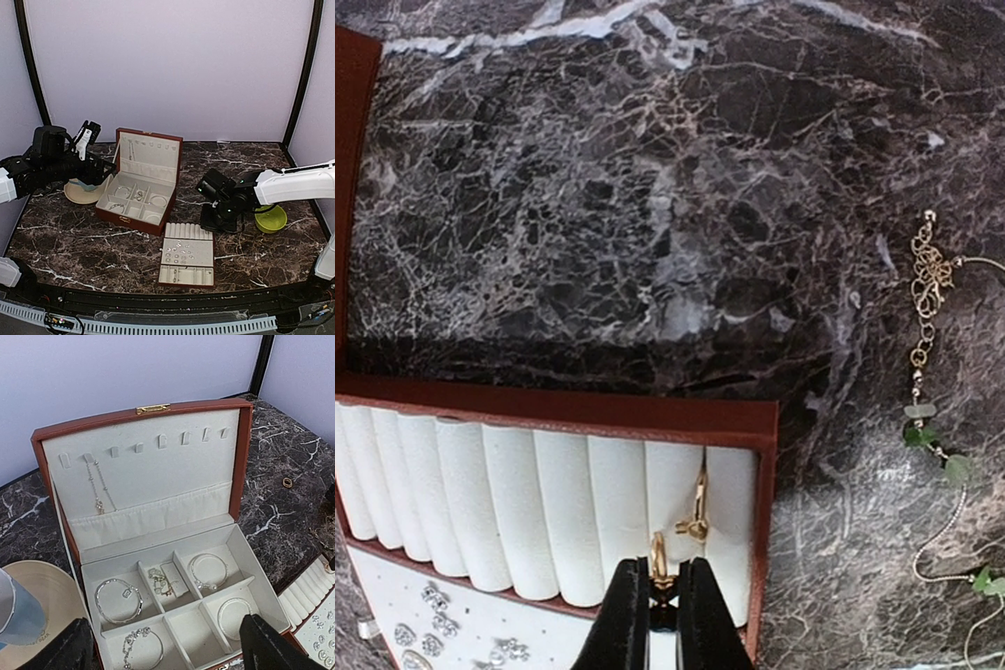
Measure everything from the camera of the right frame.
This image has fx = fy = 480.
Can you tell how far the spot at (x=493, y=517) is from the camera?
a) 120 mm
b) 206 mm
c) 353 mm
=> a) 120 mm
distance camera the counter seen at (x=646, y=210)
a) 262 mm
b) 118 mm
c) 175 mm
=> b) 118 mm
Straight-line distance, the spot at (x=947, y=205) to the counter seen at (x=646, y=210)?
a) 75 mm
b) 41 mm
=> a) 75 mm
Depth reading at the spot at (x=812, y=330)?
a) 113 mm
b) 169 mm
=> a) 113 mm
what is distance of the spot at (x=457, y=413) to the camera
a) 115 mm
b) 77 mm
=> a) 115 mm
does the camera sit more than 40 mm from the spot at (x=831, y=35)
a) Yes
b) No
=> a) Yes
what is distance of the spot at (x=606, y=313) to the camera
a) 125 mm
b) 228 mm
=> a) 125 mm
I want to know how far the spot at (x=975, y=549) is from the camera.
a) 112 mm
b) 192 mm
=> a) 112 mm
